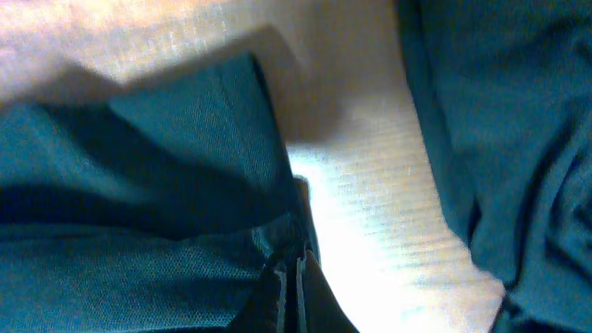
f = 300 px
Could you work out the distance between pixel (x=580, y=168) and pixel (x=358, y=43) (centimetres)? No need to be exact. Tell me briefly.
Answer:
About 10cm apart.
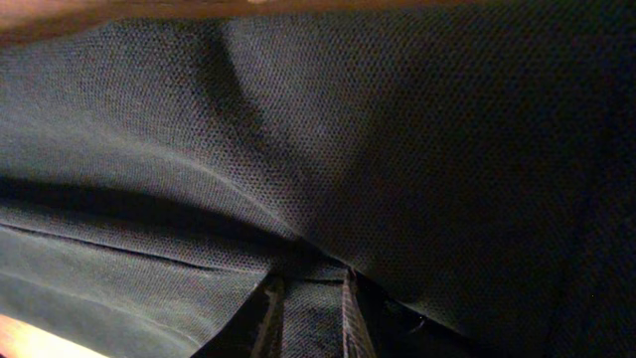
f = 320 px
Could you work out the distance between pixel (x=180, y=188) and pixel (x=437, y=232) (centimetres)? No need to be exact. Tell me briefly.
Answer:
About 8cm apart.
